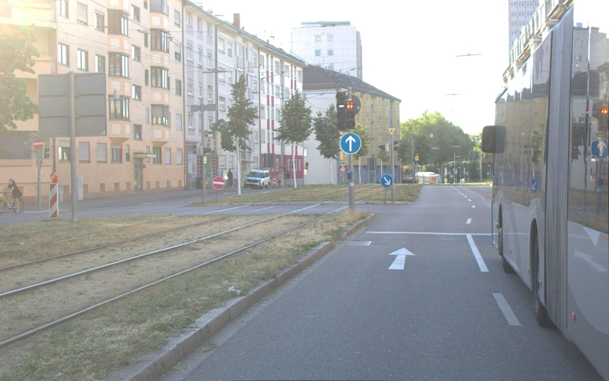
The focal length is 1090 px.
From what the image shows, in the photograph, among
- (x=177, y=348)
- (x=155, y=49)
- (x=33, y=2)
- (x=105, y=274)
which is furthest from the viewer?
(x=155, y=49)

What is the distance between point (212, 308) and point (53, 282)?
4.41m

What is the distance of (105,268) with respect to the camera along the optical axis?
16.9 m

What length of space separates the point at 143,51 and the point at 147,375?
6992 cm

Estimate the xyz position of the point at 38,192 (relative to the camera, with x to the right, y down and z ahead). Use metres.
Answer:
(-14.02, 0.29, 57.77)

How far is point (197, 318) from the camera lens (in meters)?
9.96

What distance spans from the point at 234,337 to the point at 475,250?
12.2 meters

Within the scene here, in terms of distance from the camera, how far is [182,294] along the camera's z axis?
40.8 ft

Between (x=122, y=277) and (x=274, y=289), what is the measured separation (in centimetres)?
330

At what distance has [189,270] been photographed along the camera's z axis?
1638 cm

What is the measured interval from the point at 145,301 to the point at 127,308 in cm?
55

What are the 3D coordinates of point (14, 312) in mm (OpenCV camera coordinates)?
(-3063, 1328, 11551)

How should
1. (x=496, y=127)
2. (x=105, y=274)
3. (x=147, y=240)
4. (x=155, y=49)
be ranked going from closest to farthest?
(x=105, y=274) < (x=496, y=127) < (x=147, y=240) < (x=155, y=49)

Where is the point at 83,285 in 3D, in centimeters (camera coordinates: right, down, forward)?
(-285, 128, 1415)

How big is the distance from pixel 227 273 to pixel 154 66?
65.5 metres

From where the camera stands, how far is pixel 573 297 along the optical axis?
27.5ft

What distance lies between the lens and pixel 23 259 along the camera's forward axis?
61.0 feet

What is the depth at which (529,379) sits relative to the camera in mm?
7979

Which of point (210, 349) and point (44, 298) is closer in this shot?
point (210, 349)

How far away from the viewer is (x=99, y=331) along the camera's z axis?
971cm

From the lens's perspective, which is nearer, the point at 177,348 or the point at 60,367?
the point at 60,367

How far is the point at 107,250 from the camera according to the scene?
2097cm

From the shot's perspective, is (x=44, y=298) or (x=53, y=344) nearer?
(x=53, y=344)
